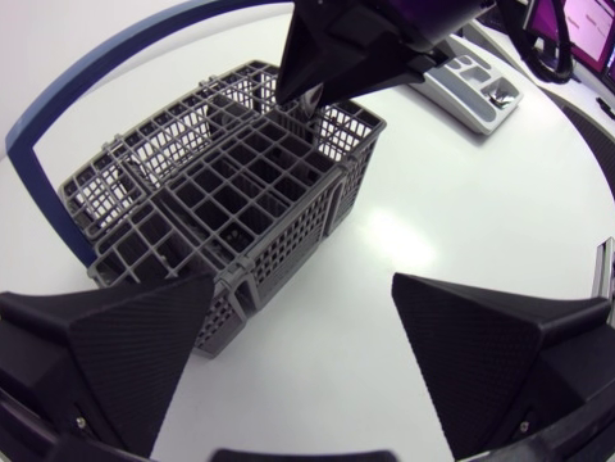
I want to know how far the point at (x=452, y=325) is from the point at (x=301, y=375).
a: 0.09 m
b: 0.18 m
b: 0.18 m
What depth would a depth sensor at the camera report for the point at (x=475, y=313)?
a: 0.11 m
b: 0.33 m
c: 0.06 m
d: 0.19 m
c: 0.06 m
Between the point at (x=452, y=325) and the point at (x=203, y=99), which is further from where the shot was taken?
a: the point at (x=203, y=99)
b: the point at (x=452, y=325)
a: the point at (x=203, y=99)
